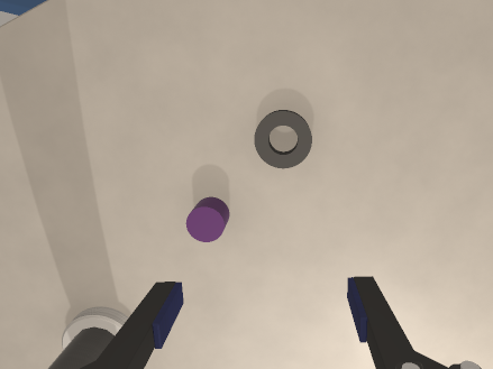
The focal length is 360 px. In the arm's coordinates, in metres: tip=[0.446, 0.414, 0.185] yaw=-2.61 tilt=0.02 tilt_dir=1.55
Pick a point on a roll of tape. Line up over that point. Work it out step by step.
Roll of tape: pixel (283, 156)
Spot straight below the gripper: (281, 157)
Error right in the image ≈ 0.002 m
Error up in the image ≈ 0.001 m
Image right, in the arm's axes = (cos(yaw), sin(yaw)) = (cos(-2.61), sin(-2.61)) = (-0.862, -0.507)
Image up, in the arm's axes = (-sin(yaw), cos(yaw)) = (0.507, -0.862)
Move = error right · image right + error up · image up = 0.002 · (-0.862, -0.507) + 0.001 · (0.507, -0.862) = (-0.001, -0.002) m
New position = tip + move = (0.446, 0.414) + (-0.001, -0.002) = (0.445, 0.412) m
Distance to move = √((-0.001)² + (-0.002)²) = 0.002 m
Lined up before the move (within 0.02 m)? 0.002 < 0.02, so yes
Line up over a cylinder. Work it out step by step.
Cylinder: pixel (208, 220)
Spot straight below the gripper: (281, 157)
Error right in the image ≈ -0.081 m
Error up in the image ≈ -0.065 m
Image right, in the arm's axes = (cos(yaw), sin(yaw)) = (cos(-2.61), sin(-2.61)) = (-0.862, -0.507)
Image up, in the arm's axes = (-sin(yaw), cos(yaw)) = (0.507, -0.862)
Move = error right · image right + error up · image up = -0.081 · (-0.862, -0.507) + (-0.065) · (0.507, -0.862) = (0.037, 0.097) m
New position = tip + move = (0.446, 0.414) + (0.037, 0.097) = (0.483, 0.511) m
Distance to move = √(0.037² + 0.097²) = 0.104 m
Lined up before the move (within 0.02 m)? 0.104 ≥ 0.02, so no
